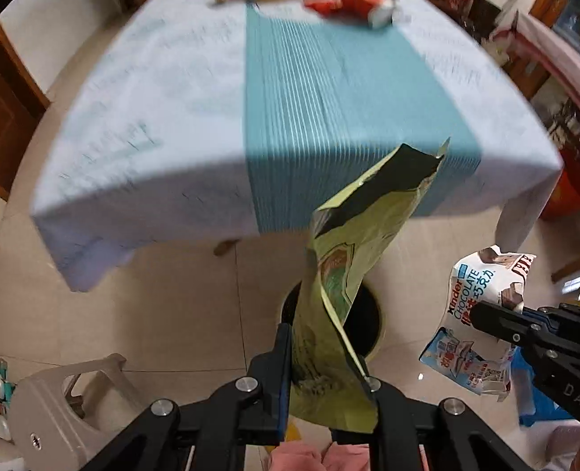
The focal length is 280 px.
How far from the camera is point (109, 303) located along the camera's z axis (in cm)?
79.4

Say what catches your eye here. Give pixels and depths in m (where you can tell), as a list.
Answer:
- green foil bag (348, 265)
- round bin (370, 318): 0.600 m

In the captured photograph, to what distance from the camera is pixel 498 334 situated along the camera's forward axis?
0.12m

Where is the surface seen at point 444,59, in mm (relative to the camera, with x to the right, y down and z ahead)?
(211, -258, 285)

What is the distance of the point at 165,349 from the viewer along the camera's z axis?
74.5 centimetres

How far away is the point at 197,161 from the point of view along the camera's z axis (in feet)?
0.68

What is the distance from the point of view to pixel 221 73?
250mm

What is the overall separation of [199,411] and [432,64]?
1.336 ft

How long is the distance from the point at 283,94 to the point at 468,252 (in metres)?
0.93

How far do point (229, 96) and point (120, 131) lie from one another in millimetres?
114

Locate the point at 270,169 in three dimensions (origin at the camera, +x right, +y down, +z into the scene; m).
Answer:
(-0.016, -0.053, 0.218)

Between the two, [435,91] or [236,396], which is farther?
[435,91]

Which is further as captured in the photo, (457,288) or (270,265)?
(270,265)

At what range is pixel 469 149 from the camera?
218 mm

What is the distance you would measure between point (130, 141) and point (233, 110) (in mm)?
101

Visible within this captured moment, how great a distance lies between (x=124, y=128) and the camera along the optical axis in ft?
0.74

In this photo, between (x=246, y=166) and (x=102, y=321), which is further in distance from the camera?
(x=102, y=321)

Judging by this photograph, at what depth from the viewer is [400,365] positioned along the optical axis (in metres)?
0.72
